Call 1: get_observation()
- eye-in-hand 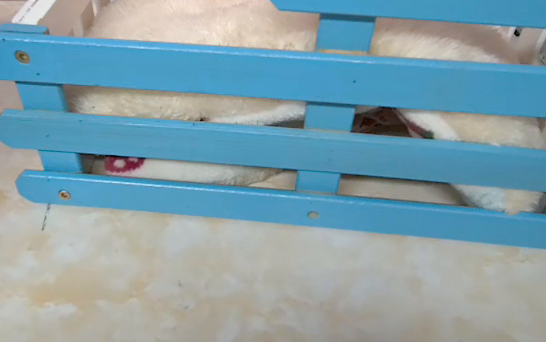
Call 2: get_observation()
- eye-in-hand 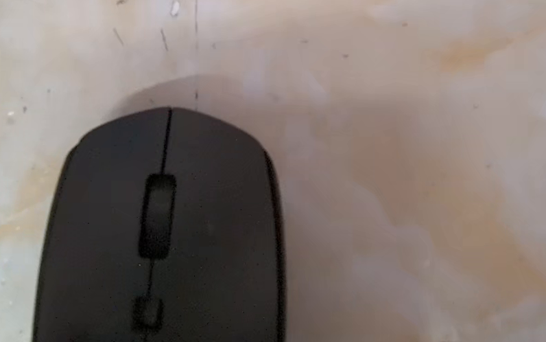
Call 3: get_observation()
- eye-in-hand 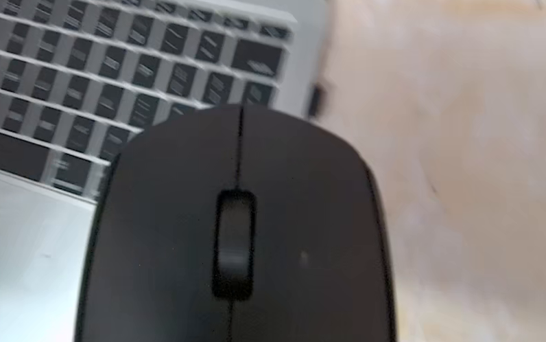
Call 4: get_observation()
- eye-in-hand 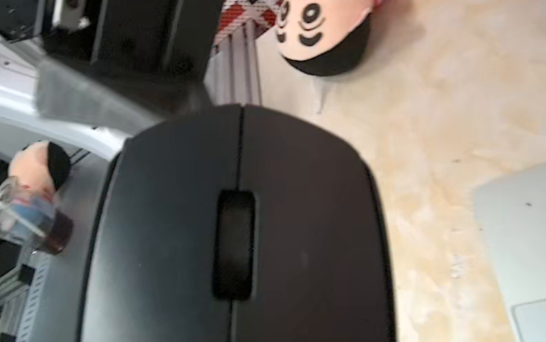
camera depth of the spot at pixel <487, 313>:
33.8 cm
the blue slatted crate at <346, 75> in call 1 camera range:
19.2 cm
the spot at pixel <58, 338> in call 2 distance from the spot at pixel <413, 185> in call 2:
9.2 cm
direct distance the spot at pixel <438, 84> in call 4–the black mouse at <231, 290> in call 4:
40.8 cm
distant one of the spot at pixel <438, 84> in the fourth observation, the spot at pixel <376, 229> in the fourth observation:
the spot at pixel <438, 84> in the fourth observation
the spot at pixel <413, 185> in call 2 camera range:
12.6 cm
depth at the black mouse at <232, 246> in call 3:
8.6 cm
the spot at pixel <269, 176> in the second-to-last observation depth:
9.0 cm
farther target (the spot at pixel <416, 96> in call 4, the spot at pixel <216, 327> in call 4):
the spot at pixel <416, 96> in call 4
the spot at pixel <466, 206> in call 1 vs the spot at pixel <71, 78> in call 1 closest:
the spot at pixel <71, 78> in call 1
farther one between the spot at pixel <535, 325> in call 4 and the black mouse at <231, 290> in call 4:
the spot at pixel <535, 325> in call 4
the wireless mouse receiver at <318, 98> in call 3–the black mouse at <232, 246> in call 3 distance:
15.1 cm
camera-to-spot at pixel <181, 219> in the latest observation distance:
8.5 cm
